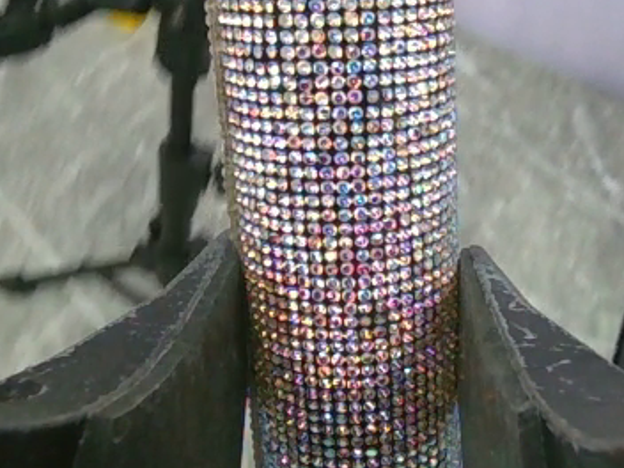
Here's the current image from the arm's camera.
Which is closer to where the photo was taken from, the spot at [621, 133] or the spot at [231, 46]?
The spot at [231, 46]
Distance from camera: which is greater, the glittery pinkish-silver microphone @ [346, 93] or the spot at [109, 316]?
The spot at [109, 316]
Taking depth into account, what's the distance between the spot at [603, 429] and the spot at [319, 78] in m? A rough figure will do.
~0.06 metres
What is the distance between the spot at [490, 151] and the glittery pinkish-silver microphone @ [346, 93], measured point to point in m? A rough figure will do.
~0.53 metres
Is the camera closer to the spot at [447, 410] than to the spot at [490, 151]? Yes or no?
Yes
camera to the spot at [319, 78] distance pls
Answer in m. A rough figure will do.
~0.10 metres
